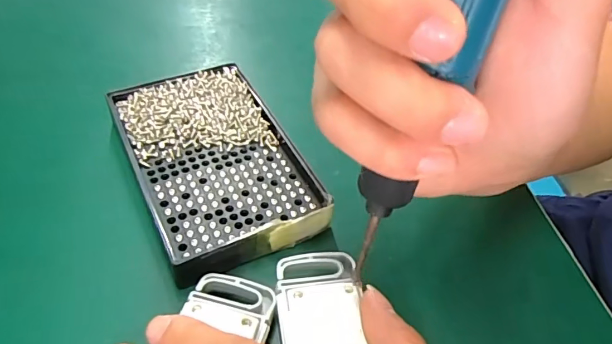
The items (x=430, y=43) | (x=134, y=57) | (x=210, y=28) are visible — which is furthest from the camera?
(x=210, y=28)

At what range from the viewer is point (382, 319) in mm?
178

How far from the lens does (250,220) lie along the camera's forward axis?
234 millimetres

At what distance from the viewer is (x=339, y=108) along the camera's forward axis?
0.13 metres

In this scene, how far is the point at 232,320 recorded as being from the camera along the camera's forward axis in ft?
0.61

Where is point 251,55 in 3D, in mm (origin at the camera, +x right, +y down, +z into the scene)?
(-45, -94, 353)

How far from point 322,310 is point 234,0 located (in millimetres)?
322

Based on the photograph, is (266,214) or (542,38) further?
(266,214)

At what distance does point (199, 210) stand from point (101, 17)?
0.767ft

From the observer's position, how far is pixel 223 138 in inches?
10.57

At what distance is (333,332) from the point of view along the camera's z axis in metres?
0.18

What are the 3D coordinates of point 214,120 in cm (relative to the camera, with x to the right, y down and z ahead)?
(-5.8, -3.2, 27.3)

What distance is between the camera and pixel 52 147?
0.888 ft

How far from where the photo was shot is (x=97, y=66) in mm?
325

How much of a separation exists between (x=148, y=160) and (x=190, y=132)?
31mm

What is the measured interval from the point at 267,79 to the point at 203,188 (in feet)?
0.42

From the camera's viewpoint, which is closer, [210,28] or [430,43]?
[430,43]

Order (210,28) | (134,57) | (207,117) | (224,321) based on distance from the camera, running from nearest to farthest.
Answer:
(224,321)
(207,117)
(134,57)
(210,28)

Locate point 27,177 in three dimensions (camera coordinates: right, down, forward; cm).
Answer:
(-16.5, 0.3, 25.7)

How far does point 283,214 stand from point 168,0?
0.26 m

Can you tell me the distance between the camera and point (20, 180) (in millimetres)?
256

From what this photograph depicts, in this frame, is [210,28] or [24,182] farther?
[210,28]

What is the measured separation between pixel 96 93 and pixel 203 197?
133 mm
